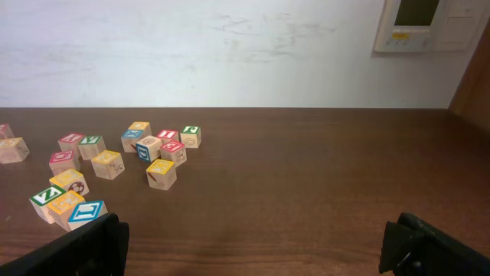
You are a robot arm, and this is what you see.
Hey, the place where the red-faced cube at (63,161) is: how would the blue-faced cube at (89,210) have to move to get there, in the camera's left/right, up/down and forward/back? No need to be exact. Left: 9 centimetres, up: 5 centimetres, forward: 8 centimetres
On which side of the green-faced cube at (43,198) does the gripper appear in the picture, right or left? Right
